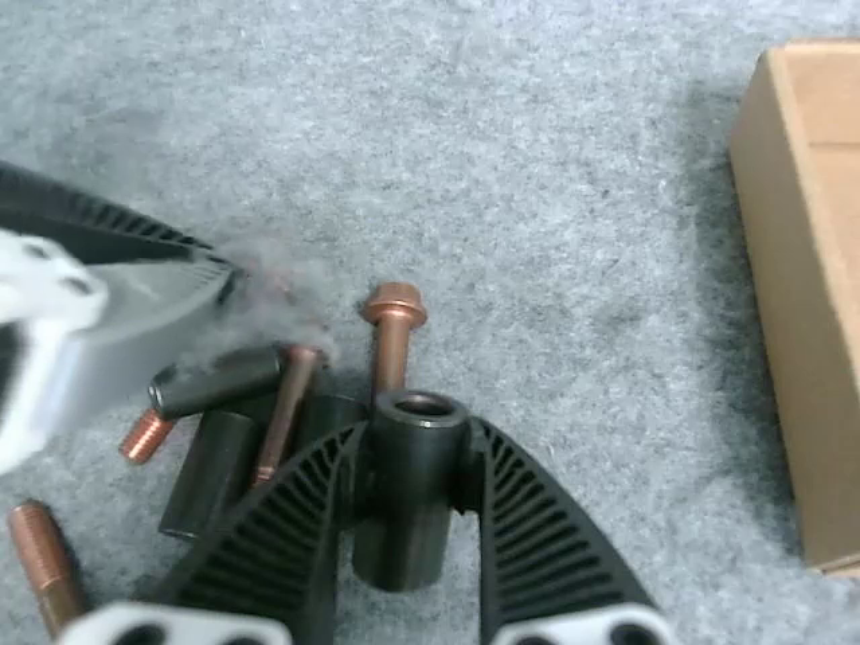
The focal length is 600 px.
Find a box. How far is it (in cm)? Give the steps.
Location: (796, 135)
Opposite edges: (794, 42), (794, 495)
Apparent size = 495 − 42 = 453 px
Actual size ≈ 13.4 cm
Depth = focal length × actual size ÷ apparent size = 600 × 13.4 ÷ 453 = 17.7 cm
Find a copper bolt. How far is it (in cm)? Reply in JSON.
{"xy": [36, 538], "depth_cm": 15.7}
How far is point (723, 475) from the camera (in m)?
0.16
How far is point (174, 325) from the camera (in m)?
0.13
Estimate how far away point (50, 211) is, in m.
0.14
